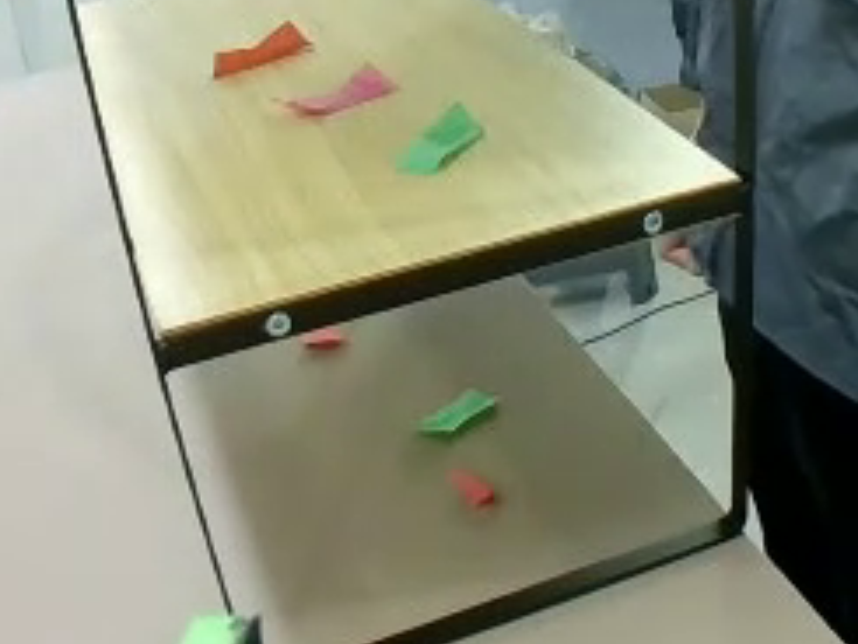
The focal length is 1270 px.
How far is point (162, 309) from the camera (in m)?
0.380
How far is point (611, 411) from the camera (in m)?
0.599
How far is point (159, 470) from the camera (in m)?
0.572
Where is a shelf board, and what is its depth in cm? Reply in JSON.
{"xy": [264, 211], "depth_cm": 43.6}
